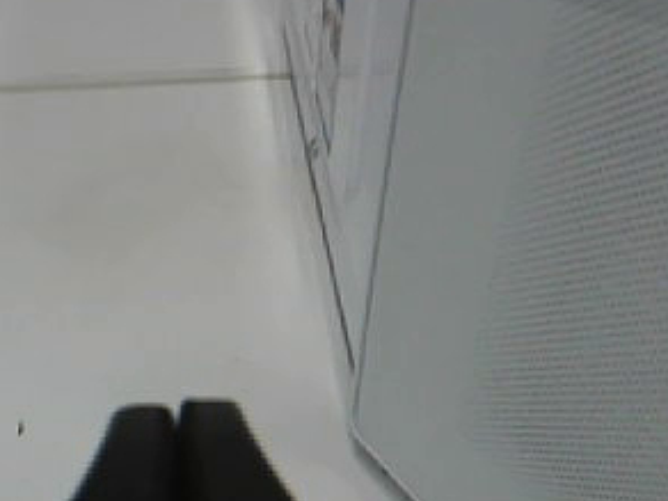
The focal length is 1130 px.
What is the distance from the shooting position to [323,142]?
450mm

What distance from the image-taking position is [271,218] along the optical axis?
482 millimetres

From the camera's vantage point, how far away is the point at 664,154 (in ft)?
0.753

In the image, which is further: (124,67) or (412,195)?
(124,67)

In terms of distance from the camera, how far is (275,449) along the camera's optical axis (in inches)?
14.96

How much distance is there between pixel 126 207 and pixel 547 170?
259 mm

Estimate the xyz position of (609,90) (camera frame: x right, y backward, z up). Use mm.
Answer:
(54, -237, 32)

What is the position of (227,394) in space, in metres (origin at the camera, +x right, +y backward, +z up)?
(-0.037, -0.398, -0.051)

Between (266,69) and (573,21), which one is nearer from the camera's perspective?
(573,21)

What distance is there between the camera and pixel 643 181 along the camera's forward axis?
236 millimetres

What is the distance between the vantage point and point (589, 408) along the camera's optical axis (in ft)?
0.886

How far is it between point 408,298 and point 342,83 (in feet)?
0.364

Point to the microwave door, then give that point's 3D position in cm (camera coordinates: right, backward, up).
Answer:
(662,358), at (6.7, -24.5, -2.2)

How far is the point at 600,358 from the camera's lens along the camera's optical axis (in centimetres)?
26.1

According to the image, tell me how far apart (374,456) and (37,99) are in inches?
10.58

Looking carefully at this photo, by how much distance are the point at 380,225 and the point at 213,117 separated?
239mm

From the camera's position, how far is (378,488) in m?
0.371

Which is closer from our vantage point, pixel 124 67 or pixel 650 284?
pixel 650 284
